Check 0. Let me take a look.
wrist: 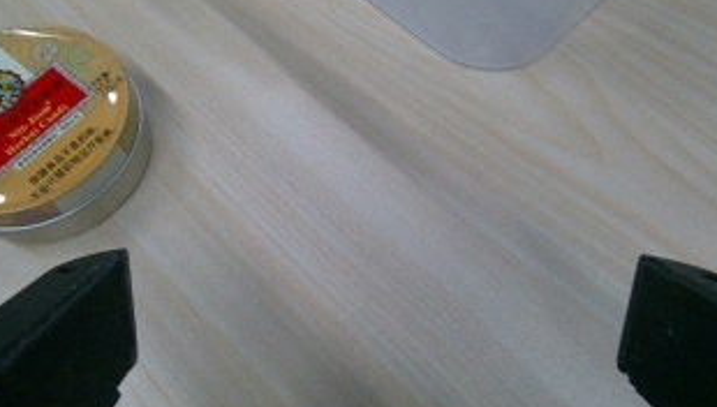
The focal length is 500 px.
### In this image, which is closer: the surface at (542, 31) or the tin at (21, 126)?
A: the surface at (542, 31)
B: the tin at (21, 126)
B

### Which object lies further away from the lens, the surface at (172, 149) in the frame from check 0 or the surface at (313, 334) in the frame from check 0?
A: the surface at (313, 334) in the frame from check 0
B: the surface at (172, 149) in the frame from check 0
B

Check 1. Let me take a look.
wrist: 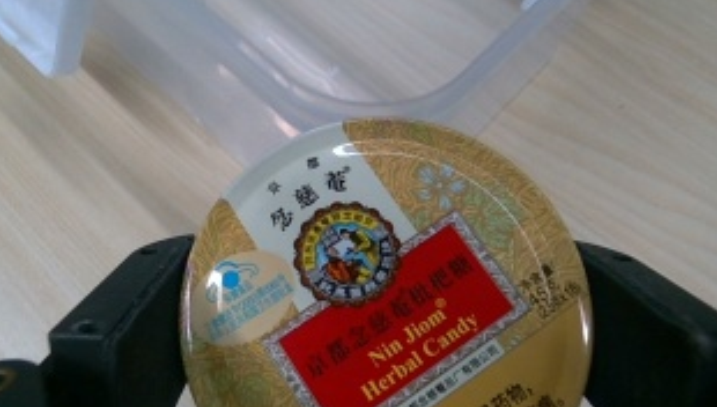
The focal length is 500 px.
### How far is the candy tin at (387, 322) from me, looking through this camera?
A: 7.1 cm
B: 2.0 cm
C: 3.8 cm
A

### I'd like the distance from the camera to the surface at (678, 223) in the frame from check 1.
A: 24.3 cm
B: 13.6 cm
A

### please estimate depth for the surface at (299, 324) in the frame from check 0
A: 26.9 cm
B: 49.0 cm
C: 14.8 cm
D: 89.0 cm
C

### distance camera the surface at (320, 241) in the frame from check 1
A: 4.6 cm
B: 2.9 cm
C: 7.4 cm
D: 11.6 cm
C

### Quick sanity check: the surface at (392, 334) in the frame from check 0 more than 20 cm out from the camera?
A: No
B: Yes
A

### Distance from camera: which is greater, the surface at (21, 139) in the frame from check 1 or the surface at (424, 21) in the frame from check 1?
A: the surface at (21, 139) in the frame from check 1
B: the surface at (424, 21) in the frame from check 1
B

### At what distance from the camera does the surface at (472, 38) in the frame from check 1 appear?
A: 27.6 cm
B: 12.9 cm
A

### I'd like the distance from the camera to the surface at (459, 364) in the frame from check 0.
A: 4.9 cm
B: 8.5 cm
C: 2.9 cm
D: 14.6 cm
D

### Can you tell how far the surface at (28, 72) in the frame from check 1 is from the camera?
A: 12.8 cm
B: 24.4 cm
B

